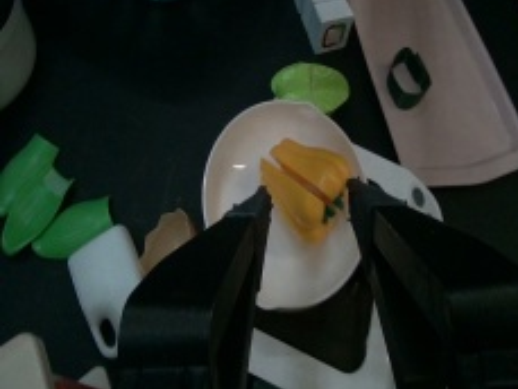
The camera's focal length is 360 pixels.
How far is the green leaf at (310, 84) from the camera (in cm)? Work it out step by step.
Real size ≈ 7.1 cm
Endpoints: (277, 74), (348, 97)
Size in the image = √((348 − 277)² + (97 − 74)²) = 75 px
Distance from the camera = focal length × real size ÷ size in the image = 360 × 7.1 ÷ 75 = 34.1 cm
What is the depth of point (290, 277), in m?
0.25
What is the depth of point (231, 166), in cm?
27.3
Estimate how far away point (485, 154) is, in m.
0.37
